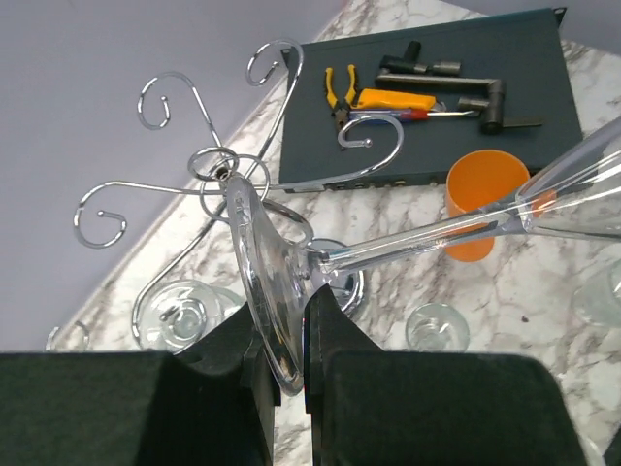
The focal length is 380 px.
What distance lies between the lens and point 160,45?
533 mm

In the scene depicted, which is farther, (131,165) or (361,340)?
(131,165)

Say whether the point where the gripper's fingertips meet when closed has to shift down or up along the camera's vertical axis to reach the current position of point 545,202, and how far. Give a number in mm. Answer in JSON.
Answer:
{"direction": "up", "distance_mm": 30}

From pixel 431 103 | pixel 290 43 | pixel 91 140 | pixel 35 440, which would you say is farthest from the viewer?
pixel 290 43

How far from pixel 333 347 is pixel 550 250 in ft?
1.799

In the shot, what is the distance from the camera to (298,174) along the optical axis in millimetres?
606

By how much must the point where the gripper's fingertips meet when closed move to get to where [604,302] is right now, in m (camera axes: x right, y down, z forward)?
(0.325, 0.052, 0.264)

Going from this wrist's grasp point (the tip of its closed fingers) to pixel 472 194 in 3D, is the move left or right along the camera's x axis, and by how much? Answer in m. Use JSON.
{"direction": "right", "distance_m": 0.201}

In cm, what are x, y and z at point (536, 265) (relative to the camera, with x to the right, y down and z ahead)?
(30.7, 3.8, 52.1)

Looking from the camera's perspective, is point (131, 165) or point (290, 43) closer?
point (131, 165)

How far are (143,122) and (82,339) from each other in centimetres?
37.9

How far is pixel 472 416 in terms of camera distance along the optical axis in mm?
31

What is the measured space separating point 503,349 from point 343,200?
0.314 metres

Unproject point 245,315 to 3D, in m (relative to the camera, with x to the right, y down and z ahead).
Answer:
(-0.018, 0.021, 0.102)

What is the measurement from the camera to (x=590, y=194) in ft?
0.372

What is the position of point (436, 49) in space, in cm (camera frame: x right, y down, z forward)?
(20.4, -31.4, 62.7)

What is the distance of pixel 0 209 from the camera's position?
0.485 m

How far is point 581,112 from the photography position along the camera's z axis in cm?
58.2

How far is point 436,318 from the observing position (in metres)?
0.526

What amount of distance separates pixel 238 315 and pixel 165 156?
60.9 cm

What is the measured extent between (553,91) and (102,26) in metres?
0.622

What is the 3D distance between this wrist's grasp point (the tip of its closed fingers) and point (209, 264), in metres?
0.515

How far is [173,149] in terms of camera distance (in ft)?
2.123

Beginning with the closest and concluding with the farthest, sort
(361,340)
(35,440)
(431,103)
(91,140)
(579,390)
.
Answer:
(35,440) → (361,340) → (579,390) → (91,140) → (431,103)

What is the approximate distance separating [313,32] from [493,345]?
655mm

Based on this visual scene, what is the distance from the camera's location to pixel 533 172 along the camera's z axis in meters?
0.534

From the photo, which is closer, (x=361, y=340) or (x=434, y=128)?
(x=361, y=340)
